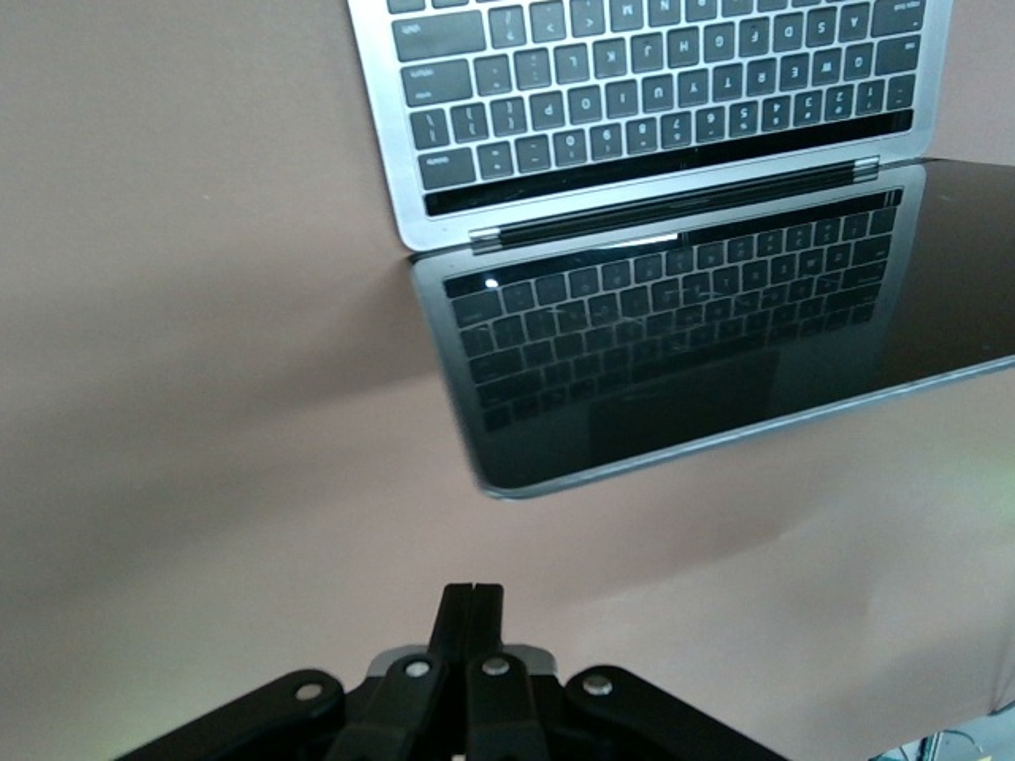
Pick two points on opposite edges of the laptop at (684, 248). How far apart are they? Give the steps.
Real size ≈ 21.2 cm
Edge pixels: (409, 248), (906, 248)
Apparent size = 906 − 409 = 497 px
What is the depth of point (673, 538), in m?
0.429
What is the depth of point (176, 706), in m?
0.387
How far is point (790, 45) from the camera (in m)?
0.306
